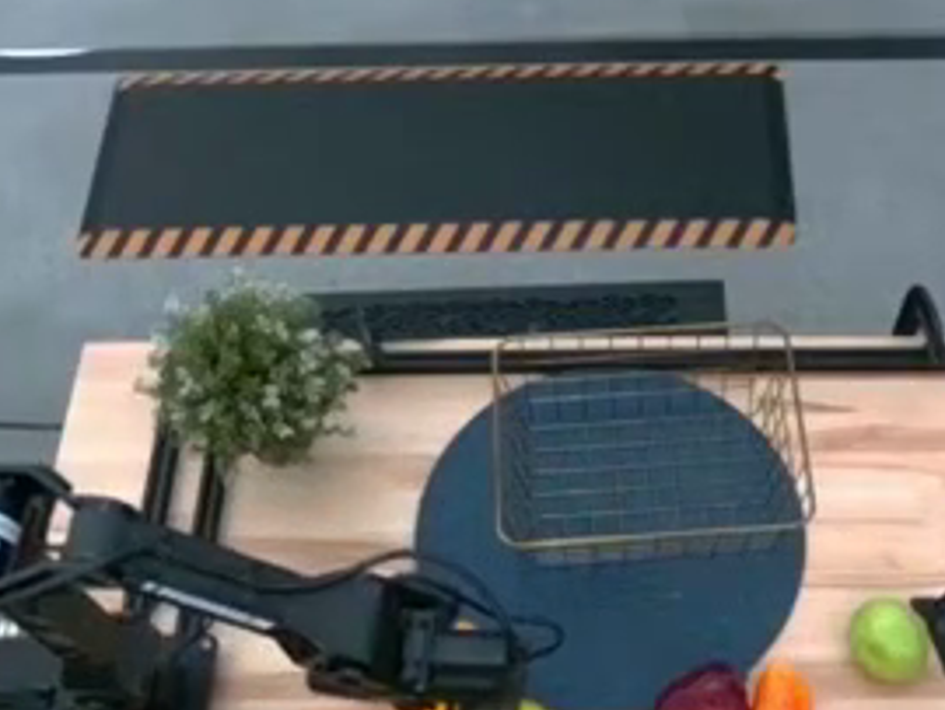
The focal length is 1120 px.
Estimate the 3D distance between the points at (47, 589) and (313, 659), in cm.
17.2
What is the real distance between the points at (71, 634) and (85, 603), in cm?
2.7
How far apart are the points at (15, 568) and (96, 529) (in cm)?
7.4
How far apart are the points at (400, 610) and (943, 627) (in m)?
0.39
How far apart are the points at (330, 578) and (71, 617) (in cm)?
20.1
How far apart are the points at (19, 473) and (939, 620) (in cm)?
62.9
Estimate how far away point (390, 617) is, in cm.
78.3
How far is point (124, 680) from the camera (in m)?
0.88
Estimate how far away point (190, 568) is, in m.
0.70
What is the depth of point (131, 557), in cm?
67.9
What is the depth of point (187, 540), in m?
0.71
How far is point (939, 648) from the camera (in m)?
0.83
